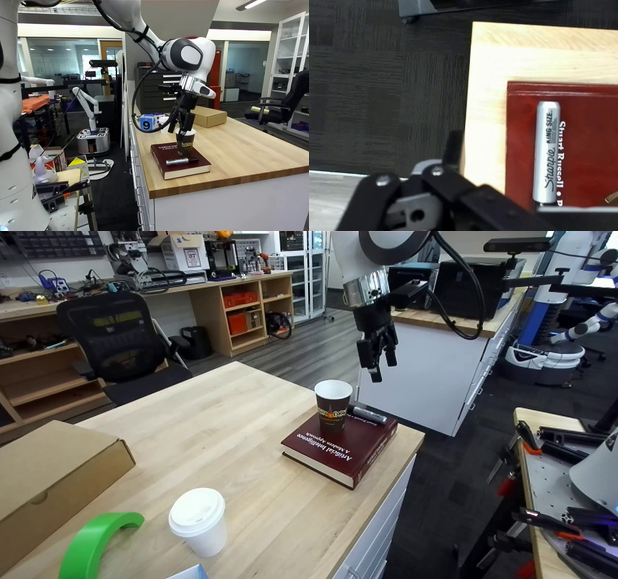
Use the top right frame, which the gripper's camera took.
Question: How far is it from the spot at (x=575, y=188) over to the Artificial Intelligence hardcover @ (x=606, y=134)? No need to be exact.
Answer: 2 inches.

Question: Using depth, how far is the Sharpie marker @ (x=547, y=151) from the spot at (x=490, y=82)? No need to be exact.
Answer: 4 inches.

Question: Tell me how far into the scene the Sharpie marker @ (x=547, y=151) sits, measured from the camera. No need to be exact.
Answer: 11 inches.

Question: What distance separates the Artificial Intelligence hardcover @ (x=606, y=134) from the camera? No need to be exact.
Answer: 11 inches.

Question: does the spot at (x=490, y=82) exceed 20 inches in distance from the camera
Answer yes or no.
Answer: No.

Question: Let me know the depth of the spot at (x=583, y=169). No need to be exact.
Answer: 11 inches.

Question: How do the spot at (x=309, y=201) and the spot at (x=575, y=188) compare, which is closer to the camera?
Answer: The spot at (x=575, y=188).

